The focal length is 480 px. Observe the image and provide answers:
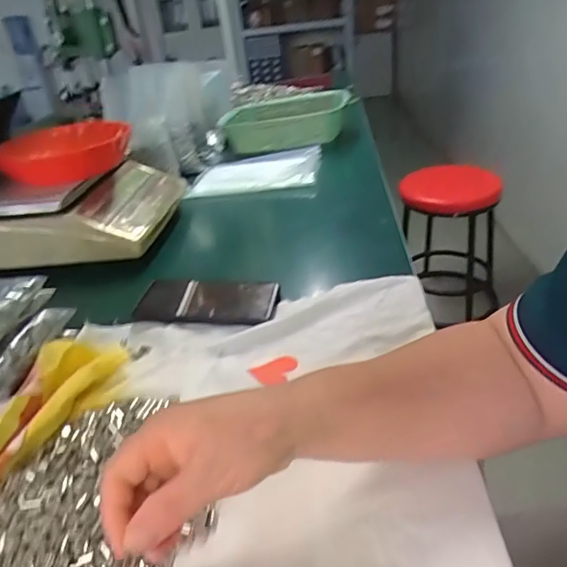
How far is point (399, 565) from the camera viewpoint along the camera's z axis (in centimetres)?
29.0

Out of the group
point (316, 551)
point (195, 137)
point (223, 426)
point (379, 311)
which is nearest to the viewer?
point (223, 426)

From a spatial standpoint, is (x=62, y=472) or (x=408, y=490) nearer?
(x=408, y=490)

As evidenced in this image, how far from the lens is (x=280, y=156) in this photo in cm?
101.9

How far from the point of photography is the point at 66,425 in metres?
0.41

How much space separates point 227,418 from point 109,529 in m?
0.08

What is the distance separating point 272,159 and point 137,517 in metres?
0.86

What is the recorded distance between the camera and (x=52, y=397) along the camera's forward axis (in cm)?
41.5

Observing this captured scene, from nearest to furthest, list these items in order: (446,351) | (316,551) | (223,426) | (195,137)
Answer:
(223,426) < (316,551) < (446,351) < (195,137)

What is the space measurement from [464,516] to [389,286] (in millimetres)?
285

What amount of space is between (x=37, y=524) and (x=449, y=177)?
144.8cm

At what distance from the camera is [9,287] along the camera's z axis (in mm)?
464

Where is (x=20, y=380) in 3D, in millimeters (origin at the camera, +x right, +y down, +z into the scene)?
(-240, 89, 438)

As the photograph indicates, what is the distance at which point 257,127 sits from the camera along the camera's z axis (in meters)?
1.06

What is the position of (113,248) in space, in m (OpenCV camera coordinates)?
(-0.235, -0.049, 0.663)

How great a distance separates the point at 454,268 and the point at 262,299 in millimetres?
1527

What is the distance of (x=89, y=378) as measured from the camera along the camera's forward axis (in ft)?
1.44

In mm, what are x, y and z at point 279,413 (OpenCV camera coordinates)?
(-2, 74, 270)

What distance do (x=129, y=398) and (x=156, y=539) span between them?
217 millimetres

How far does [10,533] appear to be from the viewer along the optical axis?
31.6 centimetres

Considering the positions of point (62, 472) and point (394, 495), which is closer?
point (394, 495)

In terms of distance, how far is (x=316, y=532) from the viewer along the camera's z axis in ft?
1.03
